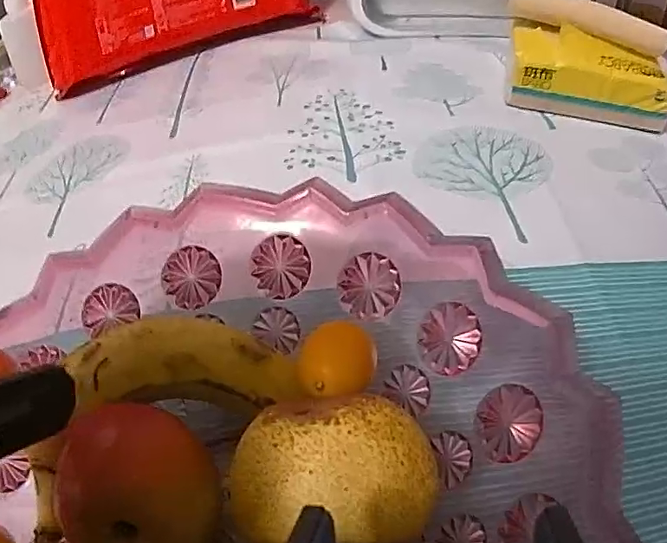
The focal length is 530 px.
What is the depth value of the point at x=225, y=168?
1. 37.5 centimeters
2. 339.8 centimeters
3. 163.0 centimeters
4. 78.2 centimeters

1

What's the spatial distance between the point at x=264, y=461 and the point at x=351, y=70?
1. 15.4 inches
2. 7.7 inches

1

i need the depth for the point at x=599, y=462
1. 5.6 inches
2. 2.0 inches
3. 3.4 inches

1

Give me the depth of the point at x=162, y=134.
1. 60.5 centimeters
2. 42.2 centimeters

2

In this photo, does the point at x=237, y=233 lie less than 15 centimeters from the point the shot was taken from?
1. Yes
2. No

2

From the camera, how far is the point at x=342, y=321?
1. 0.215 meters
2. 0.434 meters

1

